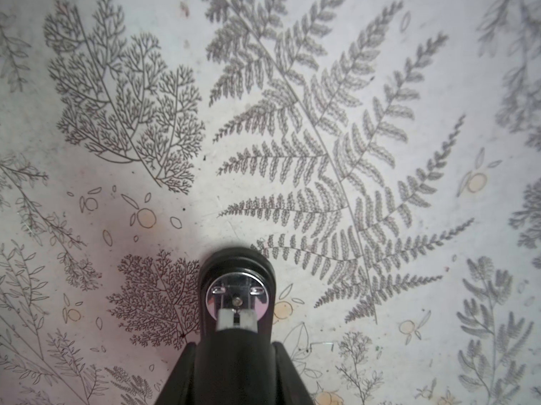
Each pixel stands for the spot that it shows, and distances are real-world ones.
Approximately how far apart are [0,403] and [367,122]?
0.884 feet

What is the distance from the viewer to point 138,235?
106 millimetres

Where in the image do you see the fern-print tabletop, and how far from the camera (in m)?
(384, 103), 0.102 m

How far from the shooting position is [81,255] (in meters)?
0.11

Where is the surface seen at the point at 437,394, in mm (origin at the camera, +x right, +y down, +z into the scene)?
(99, 108, 153)

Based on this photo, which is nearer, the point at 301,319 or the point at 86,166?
the point at 86,166

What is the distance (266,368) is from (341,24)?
0.363ft

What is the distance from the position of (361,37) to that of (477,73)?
45 millimetres

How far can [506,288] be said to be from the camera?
0.13 meters

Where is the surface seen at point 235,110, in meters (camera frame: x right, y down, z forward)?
(-0.015, -0.034, 0.096)

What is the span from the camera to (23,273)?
0.10m

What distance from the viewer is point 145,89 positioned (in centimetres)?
9.0

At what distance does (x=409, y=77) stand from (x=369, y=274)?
80 millimetres

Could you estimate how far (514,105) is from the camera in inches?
4.25

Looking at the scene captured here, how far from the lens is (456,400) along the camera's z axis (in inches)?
6.13

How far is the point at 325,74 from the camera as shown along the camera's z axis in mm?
97

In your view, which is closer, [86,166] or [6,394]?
[86,166]

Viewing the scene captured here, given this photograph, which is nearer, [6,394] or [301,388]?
[301,388]
